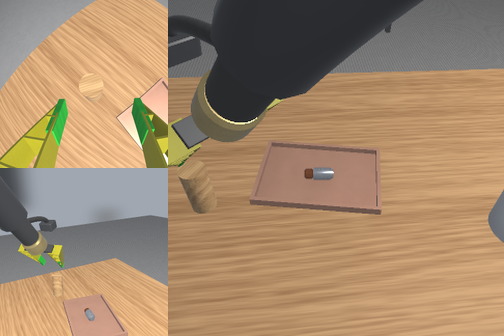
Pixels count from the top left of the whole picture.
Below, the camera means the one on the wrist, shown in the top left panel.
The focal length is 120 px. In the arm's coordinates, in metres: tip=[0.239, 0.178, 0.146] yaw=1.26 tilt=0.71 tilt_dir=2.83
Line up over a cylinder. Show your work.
Cylinder: pixel (91, 87)
Where the gripper would land if lowered vertically: (99, 109)
Offset right in the image ≈ -0.012 m
Offset up in the image ≈ 0.030 m
Image right, in the arm's axes = (cos(yaw), sin(yaw)) = (cos(1.26), sin(1.26)) = (0.306, 0.952)
Image up, in the arm's axes = (-sin(yaw), cos(yaw)) = (-0.952, 0.306)
Move = offset right × image right + offset up × image up = -0.012 × (0.306, 0.952) + 0.030 × (-0.952, 0.306) = (-0.032, -0.002) m
Goal = tip + move = (0.239, 0.178) + (-0.032, -0.002) = (0.207, 0.176) m
Distance to move = √((-0.032)² + (-0.002)²) = 0.032 m
Lined up already (within 0.02 m)? 0.032 ≥ 0.02, so no
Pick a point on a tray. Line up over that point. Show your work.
Tray: pixel (166, 111)
Where the gripper would land if lowered vertically: (99, 109)
Offset right in the image ≈ 0.147 m
Offset up in the image ≈ -0.014 m
Image right, in the arm's axes = (cos(yaw), sin(yaw)) = (cos(1.26), sin(1.26)) = (0.306, 0.952)
Image up, in the arm's axes = (-sin(yaw), cos(yaw)) = (-0.952, 0.306)
Move = offset right × image right + offset up × image up = 0.147 × (0.306, 0.952) + (-0.014) × (-0.952, 0.306) = (0.058, 0.136) m
Goal = tip + move = (0.239, 0.178) + (0.058, 0.136) = (0.297, 0.314) m
Distance to move = √(0.058² + 0.136²) = 0.148 m
Lined up already (within 0.02 m)? 0.148 ≥ 0.02, so no
